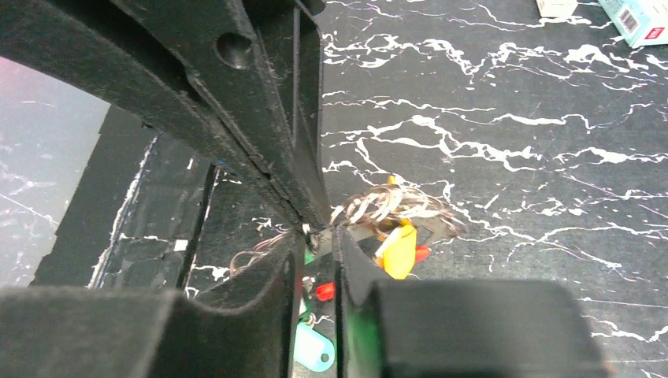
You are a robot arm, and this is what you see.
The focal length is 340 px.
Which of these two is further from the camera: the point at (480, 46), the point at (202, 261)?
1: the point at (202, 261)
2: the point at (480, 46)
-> 2
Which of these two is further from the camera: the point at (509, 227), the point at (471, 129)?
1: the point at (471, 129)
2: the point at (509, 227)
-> 1
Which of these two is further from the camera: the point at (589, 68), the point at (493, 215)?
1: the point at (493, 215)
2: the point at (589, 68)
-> 2
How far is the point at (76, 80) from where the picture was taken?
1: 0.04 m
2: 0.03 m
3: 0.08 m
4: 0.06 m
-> 3
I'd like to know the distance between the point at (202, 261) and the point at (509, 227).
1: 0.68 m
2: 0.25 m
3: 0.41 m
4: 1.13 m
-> 2
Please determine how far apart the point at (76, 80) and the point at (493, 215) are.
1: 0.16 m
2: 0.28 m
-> 2
